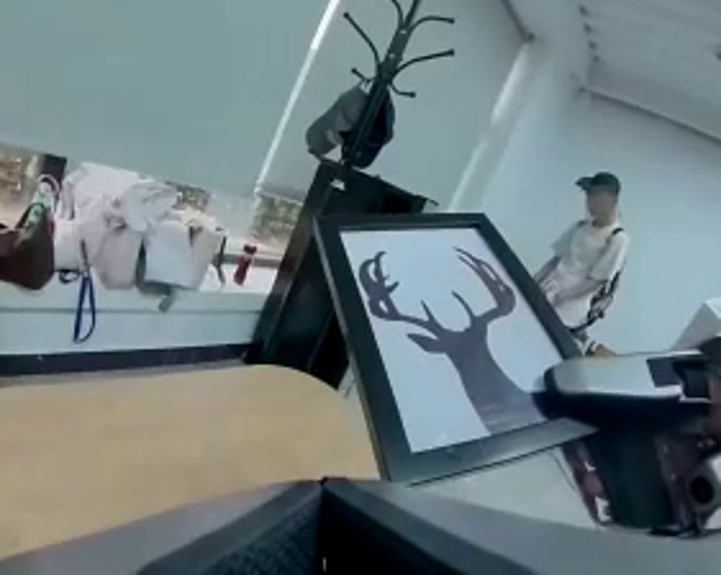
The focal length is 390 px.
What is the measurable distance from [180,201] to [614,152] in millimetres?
3526

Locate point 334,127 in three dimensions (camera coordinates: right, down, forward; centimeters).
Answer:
(-7.8, -53.4, 122.8)

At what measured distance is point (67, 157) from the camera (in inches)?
39.92

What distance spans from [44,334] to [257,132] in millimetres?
1121

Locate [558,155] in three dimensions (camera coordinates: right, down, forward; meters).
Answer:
(1.838, -1.204, 3.329)

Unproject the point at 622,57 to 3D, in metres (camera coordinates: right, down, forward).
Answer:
(2.213, -1.874, 2.666)

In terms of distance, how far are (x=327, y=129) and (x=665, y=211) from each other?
3182 millimetres

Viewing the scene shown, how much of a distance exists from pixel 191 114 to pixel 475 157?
219.6 cm

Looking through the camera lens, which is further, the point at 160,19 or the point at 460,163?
the point at 460,163

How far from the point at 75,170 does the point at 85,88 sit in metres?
0.29

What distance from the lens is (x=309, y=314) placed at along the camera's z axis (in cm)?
148.8

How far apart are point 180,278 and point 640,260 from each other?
3.50 m

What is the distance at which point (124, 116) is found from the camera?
108.8cm

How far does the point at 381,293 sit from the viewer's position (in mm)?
252

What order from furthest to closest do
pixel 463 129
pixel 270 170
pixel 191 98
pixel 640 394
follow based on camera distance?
pixel 463 129
pixel 270 170
pixel 191 98
pixel 640 394

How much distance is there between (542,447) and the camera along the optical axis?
19.6 cm

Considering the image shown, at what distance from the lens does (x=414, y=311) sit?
0.806 feet

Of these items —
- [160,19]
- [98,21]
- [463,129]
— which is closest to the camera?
[98,21]

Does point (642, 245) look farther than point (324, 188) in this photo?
Yes

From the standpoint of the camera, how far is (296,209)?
1.90m

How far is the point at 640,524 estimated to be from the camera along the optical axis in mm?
191

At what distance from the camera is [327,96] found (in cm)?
163.3

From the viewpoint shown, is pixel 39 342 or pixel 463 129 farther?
pixel 463 129
